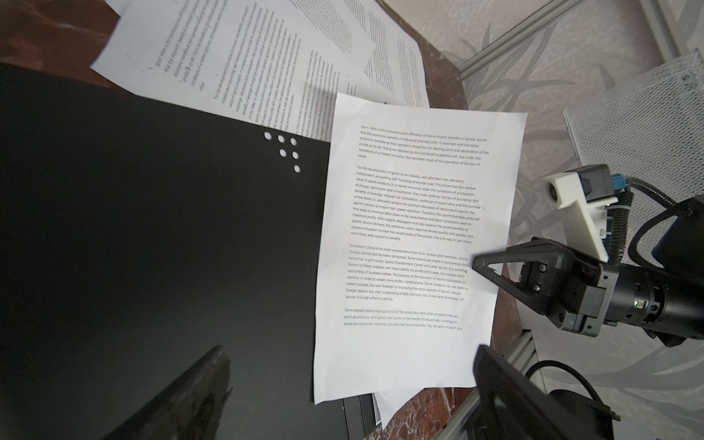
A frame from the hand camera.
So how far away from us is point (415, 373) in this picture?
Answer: Roughly 282 mm.
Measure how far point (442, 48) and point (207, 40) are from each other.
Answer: Roughly 660 mm.
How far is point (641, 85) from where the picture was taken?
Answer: Roughly 515 mm.
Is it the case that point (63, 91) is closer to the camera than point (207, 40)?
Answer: Yep.
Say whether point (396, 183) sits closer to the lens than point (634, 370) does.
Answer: Yep.
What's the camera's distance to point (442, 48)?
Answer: Roughly 683 mm.
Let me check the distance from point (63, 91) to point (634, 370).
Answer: Roughly 949 mm.
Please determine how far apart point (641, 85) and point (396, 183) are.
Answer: Roughly 644 mm.
